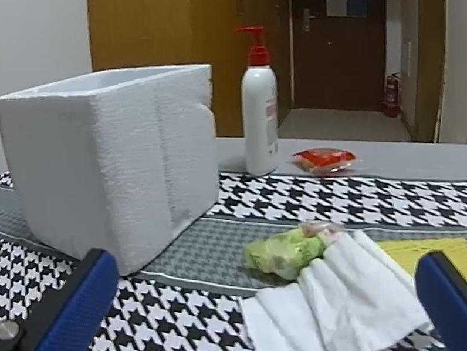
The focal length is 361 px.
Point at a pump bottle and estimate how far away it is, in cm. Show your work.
Location: (260, 118)
Opposite edges: (257, 26), (261, 174)
Size in the image = √((261 − 257)² + (174 − 26)²) = 148 px
True size ≈ 19.9 cm
Distance = focal length × true size ÷ size in the image = 361 × 19.9 ÷ 148 = 48.5 cm
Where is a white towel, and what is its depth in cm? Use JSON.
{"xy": [336, 318], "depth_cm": 22.3}
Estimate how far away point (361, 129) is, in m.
3.276
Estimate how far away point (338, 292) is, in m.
0.241
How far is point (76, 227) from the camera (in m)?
0.285
